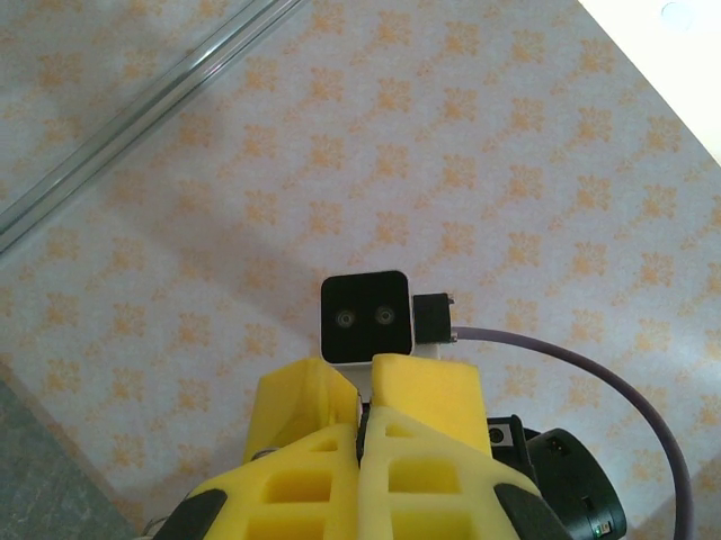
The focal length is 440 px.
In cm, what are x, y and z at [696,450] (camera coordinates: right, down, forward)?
(49.4, 26.0, 63.5)

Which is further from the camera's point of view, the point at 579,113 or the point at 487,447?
the point at 579,113

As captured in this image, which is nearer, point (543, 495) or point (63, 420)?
point (543, 495)

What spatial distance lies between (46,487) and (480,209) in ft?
2.14

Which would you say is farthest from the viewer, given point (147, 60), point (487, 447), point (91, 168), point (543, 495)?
point (91, 168)

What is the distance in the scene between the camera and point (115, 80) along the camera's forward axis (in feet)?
1.75

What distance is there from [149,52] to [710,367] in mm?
866

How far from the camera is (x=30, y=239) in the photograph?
24.54 inches

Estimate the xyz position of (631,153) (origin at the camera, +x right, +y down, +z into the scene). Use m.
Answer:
(0.387, -0.165, 0.615)

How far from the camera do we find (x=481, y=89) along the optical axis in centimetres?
62.0

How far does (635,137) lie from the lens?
61.4cm

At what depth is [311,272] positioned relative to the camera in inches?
24.74

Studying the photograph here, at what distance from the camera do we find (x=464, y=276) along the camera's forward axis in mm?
628

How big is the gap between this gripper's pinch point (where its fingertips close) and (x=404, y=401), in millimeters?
12

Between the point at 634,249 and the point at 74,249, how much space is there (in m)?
0.79

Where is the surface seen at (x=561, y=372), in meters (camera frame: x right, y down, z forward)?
(0.296, 0.146, 0.631)

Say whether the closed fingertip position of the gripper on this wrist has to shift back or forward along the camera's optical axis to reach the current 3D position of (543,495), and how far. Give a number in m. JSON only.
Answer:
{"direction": "forward", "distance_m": 0.112}

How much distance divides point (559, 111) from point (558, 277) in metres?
0.23

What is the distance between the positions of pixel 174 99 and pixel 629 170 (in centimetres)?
63.8

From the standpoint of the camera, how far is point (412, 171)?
0.62 meters

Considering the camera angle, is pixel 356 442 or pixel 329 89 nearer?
pixel 356 442

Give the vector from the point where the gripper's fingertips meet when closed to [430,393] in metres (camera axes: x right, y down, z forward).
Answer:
(0.016, -0.007, 0.007)

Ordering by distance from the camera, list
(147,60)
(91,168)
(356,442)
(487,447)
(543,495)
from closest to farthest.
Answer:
(356,442)
(487,447)
(543,495)
(147,60)
(91,168)

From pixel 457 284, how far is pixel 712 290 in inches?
14.26

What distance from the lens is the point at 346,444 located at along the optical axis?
0.255 ft

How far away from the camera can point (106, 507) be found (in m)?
0.57

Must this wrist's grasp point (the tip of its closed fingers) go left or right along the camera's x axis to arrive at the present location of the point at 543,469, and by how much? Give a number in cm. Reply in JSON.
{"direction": "right", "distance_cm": 9.1}
